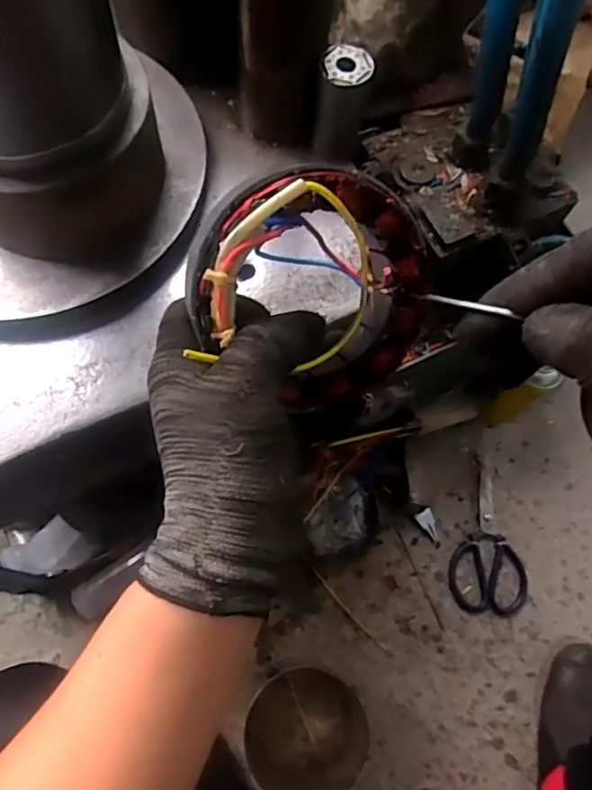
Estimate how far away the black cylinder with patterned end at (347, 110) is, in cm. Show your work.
Endpoints: (352, 44), (334, 161)
Physical size: about 8.9 cm
Size in pixels = sqrt((352 - 334)^2 + (161 - 44)^2) = 118 px
Focal length: about 590 px
Distance from the camera = focal length * physical size / size in pixels = 590 * 8.9 / 118 = 44.5 cm
